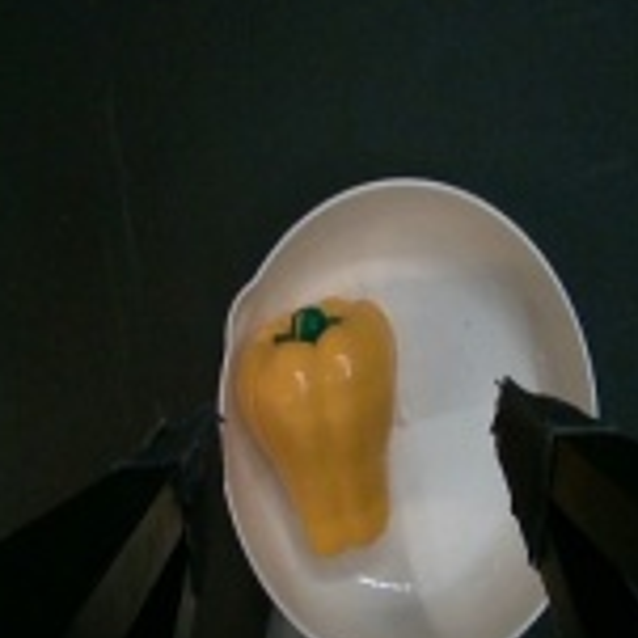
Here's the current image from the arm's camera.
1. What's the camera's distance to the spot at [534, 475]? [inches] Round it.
5 in
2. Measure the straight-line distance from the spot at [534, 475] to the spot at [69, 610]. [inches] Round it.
4 in
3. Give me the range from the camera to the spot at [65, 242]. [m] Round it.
0.26 m
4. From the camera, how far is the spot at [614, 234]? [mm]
225 mm
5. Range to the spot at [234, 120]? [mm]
251 mm
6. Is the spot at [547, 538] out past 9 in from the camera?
no
